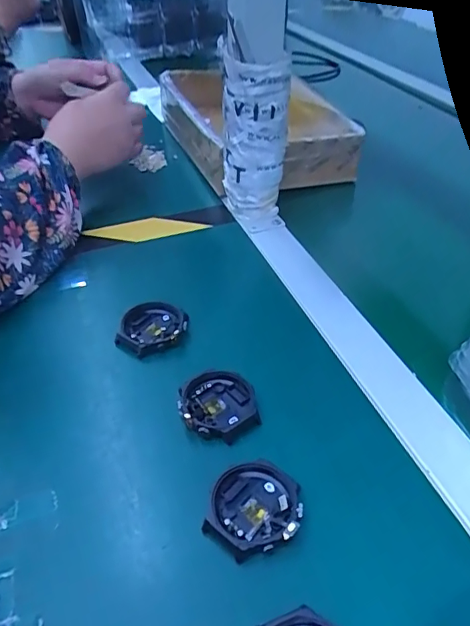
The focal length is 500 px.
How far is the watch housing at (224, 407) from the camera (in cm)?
33.0
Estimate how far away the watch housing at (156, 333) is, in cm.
38.9
